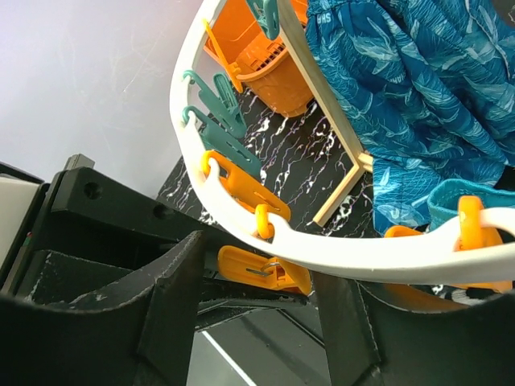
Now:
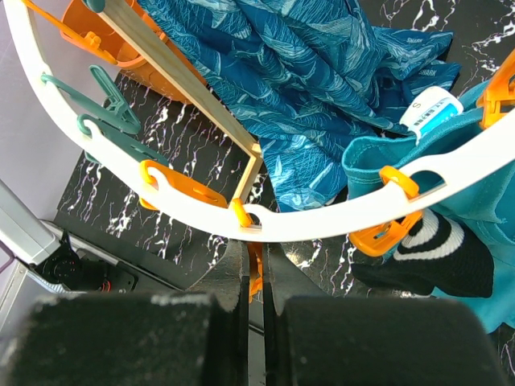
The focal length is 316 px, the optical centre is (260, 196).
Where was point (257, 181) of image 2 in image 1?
[347, 202]
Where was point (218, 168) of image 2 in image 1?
[309, 183]
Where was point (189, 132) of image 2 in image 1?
[287, 144]
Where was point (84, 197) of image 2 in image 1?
[183, 188]
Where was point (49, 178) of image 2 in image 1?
[156, 166]
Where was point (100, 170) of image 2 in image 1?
hidden
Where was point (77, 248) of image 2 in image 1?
hidden
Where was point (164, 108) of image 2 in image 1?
[266, 119]
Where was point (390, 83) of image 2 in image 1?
out of view
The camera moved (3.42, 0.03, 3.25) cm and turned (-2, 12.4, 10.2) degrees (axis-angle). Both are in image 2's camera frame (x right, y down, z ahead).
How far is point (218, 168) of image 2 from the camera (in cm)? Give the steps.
Match in image 1: (309, 183)
Lens distortion: small
Without the rotation = (309, 183) rotated by (2, -12.4, -10.2) degrees = (237, 170)
Parallax in x = 237 - 218 = 19 px
Pixels from centre = 237 - 260 = -23 px
Depth = (focal length * move right - pixels from centre * move ahead) / parallax = (316 * 3.42 - (-23) * 3.25) / 19 = (1080.72 - (-74.75)) / 19 = 1155.47 / 19 = 60.8 cm
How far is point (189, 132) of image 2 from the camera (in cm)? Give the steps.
Match in image 1: (287, 144)
Lens distortion: small
Without the rotation = (287, 144) rotated by (2, -12.4, -10.2) degrees = (208, 134)
Parallax in x = 208 - 189 = 19 px
Pixels from centre = 208 - 260 = -52 px
Depth = (focal length * move right - pixels from centre * move ahead) / parallax = (316 * 3.42 - (-52) * 3.25) / 19 = (1080.72 - (-169)) / 19 = 1249.72 / 19 = 65.8 cm
